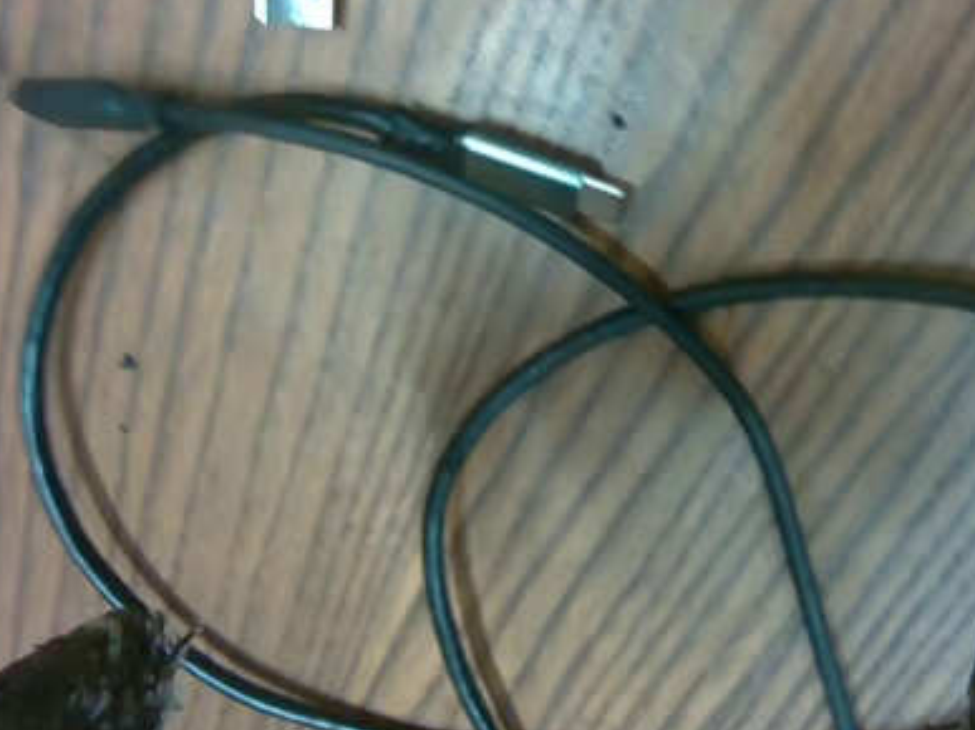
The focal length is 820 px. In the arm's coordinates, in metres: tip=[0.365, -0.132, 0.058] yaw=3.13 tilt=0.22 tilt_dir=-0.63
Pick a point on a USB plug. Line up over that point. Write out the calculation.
USB plug: pixel (303, 1)
Where the gripper would land: (642, 443)
Error right in the picture ≈ -0.062 m
Error up in the picture ≈ 0.078 m
Picture right, in the arm's axes = (cos(yaw), sin(yaw)) = (cos(3.13), sin(3.13)) = (-1.000, 0.012)
Picture up, in the arm's axes = (-sin(yaw), cos(yaw)) = (-0.012, -1.000)
Move = error right * picture right + error up * picture up = -0.062 * (-1.000, 0.012) + 0.078 * (-0.012, -1.000) = (0.061, -0.079) m
Target = tip + move = (0.365, -0.132) + (0.061, -0.079) = (0.426, -0.211) m
Distance to move = sqrt(0.061^2 + (-0.079)^2) = 0.100 m
Lined up already (within 0.02 m)? 0.100 >= 0.02, so no
